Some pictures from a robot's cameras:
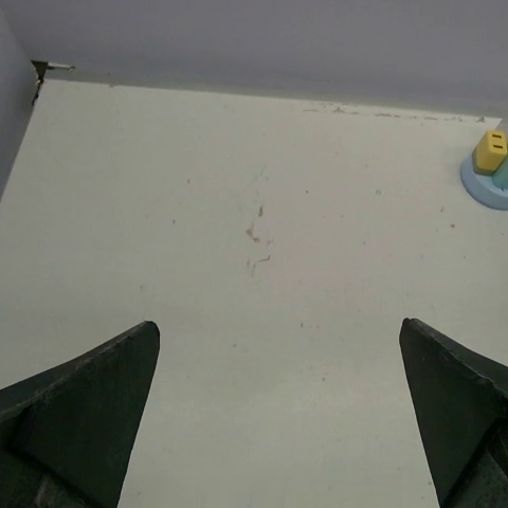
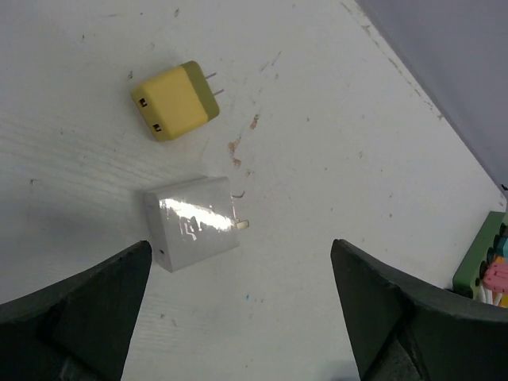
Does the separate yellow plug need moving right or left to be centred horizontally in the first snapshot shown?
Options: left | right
left

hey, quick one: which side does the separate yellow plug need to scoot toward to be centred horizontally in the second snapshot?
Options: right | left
right

